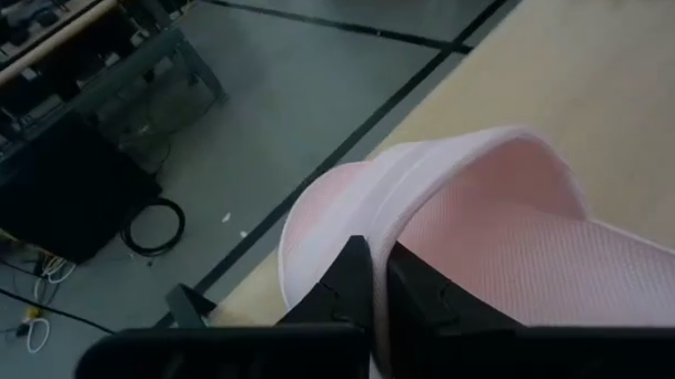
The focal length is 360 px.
Prompt: Is the surface at <67, 173> in front of the surface at <493, 8>, as seen from the camera? Yes or no?
Response: Yes

Prompt: I need to know: is the surface at <192, 82> over 1 m from the camera? Yes or no?
Response: Yes

Prompt: Would the surface at <86, 149> be more than 1 m from the camera in this shot? Yes or no?
Response: Yes

Prompt: Say which is more distant from the camera: the surface at <484, 252> or the surface at <422, 134>.
Response: The surface at <422, 134>

Prompt: Estimate how far from the lens the surface at <253, 157> is. Report lengths in metres.
Response: 1.94 m

Prompt: Quick check: how far is the surface at <422, 134> from the surface at <86, 149> in metres?
Response: 2.03 m

